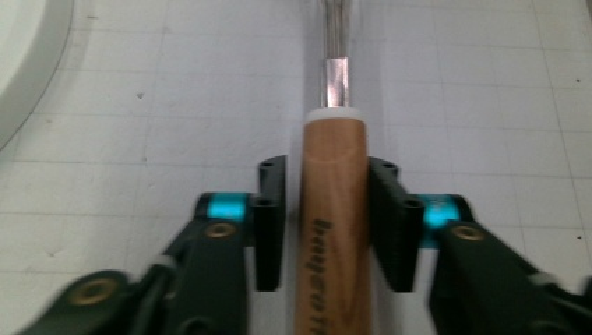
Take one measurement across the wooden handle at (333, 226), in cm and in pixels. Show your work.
Real span: about 1.8 cm
Edge pixels: (300, 226), (367, 226)
Span in pixels = 367 - 300 = 67 px
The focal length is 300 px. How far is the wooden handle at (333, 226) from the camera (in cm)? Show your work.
Distance = focal length * real span / span in pixels = 300 * 1.8 / 67 = 8.1 cm
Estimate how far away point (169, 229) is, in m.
0.109
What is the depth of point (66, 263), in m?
0.105
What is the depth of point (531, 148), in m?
0.122
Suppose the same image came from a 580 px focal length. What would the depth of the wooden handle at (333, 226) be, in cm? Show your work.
Distance = focal length * real span / span in pixels = 580 * 1.8 / 67 = 15.6 cm
